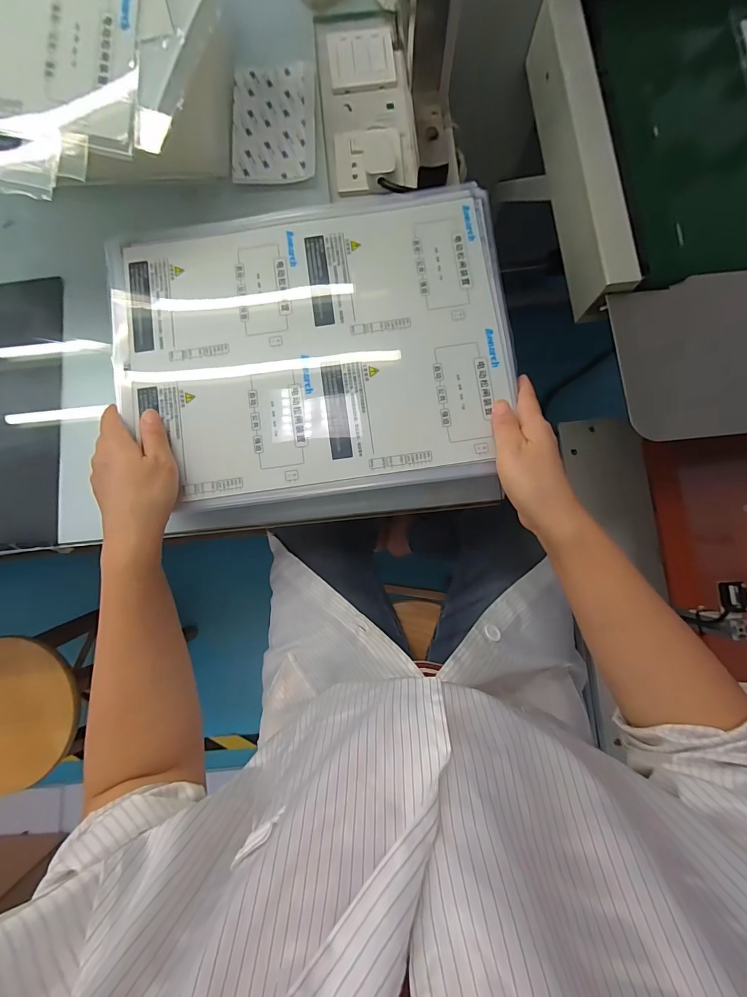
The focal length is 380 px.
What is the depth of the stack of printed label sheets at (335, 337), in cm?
38.2
